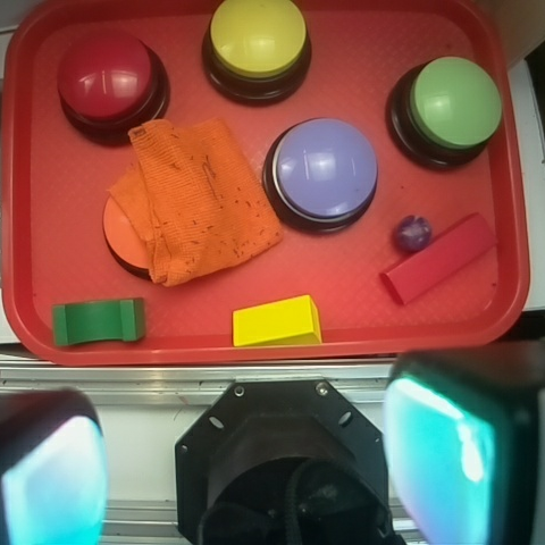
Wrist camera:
Query: real length of the red block seen at (437, 259), in inches? A rough figure will do. Tell me briefly.
Result: I'd guess 4 in.
Query: width of the purple button seen at (325, 169), in inches? A rough figure will do. Tell me briefly.
Result: Around 3 in across.
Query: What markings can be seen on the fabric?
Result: The fabric has small dark specks scattered over it.
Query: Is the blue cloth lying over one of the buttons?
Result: The cloth lying over one of the buttons is orange, not blue.
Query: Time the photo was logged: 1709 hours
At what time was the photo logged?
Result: The photo was logged at 1709 hours.
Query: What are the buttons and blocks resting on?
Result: They are resting on a red tray with raised edges.
